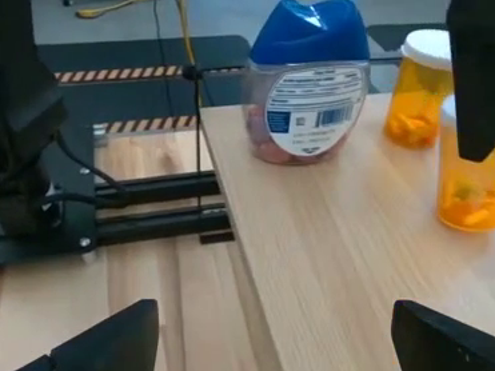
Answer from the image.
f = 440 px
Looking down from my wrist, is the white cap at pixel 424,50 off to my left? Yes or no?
no
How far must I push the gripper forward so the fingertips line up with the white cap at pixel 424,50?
The white cap at pixel 424,50: 7.6 inches.
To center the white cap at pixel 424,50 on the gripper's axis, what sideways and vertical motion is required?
It's 4.0 inches to the right and 2.9 inches up in the gripper's frame.
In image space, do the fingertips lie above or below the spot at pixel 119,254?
The fingertips appear below the spot at pixel 119,254 in the image.
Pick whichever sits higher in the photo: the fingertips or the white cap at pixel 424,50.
In the photo, the white cap at pixel 424,50 appears higher than the fingertips.
